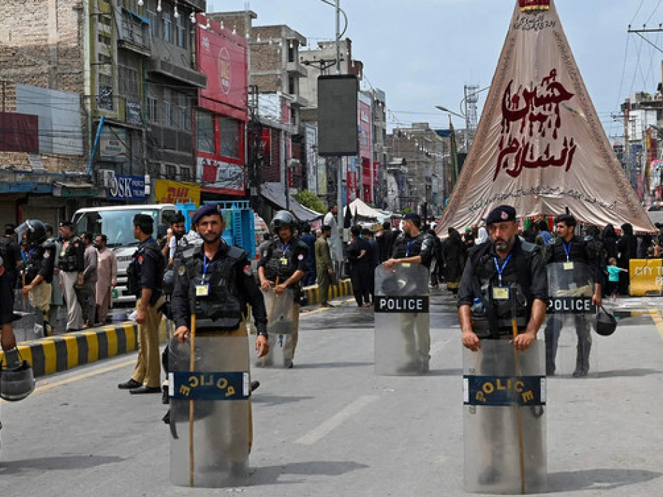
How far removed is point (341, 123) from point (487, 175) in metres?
9.44

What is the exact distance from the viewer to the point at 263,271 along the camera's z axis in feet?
41.2

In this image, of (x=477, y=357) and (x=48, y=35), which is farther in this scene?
(x=48, y=35)

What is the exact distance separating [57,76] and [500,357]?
37593 millimetres

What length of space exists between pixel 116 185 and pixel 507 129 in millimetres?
23549

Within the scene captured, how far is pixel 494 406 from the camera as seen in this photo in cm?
601

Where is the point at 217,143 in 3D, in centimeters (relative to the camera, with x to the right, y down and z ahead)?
(-558, -514, 5440)

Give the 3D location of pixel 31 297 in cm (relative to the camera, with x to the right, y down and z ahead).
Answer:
(-464, 75, 1704)

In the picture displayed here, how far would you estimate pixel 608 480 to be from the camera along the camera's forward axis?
6.47 m

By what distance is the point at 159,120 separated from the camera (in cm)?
4691

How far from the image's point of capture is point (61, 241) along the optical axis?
17672 mm

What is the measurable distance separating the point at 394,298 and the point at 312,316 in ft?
31.2

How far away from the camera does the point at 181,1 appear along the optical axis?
1931 inches

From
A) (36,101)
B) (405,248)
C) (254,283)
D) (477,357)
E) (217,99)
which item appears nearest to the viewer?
(477,357)

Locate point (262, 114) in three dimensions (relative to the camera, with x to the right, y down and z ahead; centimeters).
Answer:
(-454, -879, 7253)

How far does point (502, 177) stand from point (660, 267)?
6949 millimetres

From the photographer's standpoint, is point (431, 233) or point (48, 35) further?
point (48, 35)

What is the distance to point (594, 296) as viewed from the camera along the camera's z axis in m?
11.5

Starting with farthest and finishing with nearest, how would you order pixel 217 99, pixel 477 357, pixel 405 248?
pixel 217 99 → pixel 405 248 → pixel 477 357

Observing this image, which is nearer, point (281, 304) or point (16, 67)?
point (281, 304)

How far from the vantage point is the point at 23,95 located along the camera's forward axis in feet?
123

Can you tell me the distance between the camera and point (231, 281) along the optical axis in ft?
23.1

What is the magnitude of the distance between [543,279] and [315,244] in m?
18.0
